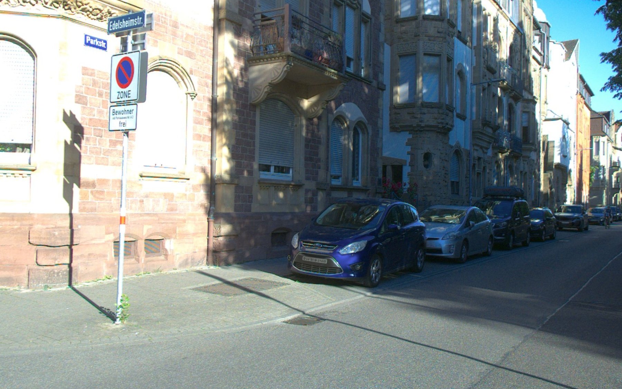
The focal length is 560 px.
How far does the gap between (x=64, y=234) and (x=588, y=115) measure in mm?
72439

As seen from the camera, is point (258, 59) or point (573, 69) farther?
point (573, 69)

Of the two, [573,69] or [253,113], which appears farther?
[573,69]

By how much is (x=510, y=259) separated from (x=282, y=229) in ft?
25.7

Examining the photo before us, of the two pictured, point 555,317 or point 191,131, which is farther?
point 191,131

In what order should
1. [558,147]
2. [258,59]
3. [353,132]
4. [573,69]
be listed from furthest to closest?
[573,69]
[558,147]
[353,132]
[258,59]

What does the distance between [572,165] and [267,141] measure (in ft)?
162

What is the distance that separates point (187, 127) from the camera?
11656mm

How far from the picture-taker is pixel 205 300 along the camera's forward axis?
873 centimetres

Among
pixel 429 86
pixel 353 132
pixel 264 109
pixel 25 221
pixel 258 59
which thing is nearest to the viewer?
pixel 25 221

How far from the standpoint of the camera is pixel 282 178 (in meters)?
14.5

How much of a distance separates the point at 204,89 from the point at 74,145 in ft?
11.0

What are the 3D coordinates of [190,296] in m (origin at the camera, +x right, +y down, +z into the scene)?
(-1.94, 1.56, 8.99)

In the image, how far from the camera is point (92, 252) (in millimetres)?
9629

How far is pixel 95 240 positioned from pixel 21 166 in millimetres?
1653

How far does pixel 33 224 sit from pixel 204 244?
3.69 m

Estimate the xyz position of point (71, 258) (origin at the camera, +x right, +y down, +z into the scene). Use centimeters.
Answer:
(-394, 99, 921)

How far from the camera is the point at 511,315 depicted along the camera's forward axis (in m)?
8.24

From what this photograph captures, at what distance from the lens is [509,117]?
36740 mm

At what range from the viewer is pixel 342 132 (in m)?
17.5

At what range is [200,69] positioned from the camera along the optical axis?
11905mm

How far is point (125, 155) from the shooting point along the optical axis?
10.2 m

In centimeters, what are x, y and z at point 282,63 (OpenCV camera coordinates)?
(-63, -278, 1245)
